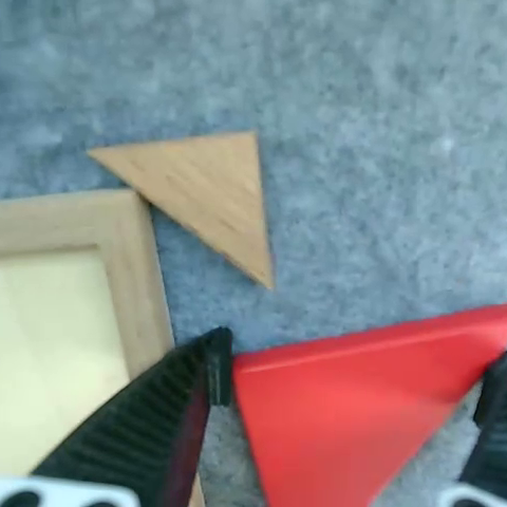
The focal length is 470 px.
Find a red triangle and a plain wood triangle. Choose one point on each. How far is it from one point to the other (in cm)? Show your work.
Red triangle: pixel (338, 411), depth ≈ 11.3 cm
Plain wood triangle: pixel (202, 180), depth ≈ 9.5 cm
Difference across the image ≈ 6.0 cm
Depth difference = 11.3 − 9.5 = 1.8 cm
Straight-line distance = √(difference across the image² + depth difference²) = √(6.0² + 1.8²) = 6.3 cm
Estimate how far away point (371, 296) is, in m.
0.111
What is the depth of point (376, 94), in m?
0.097
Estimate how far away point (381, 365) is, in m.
0.108
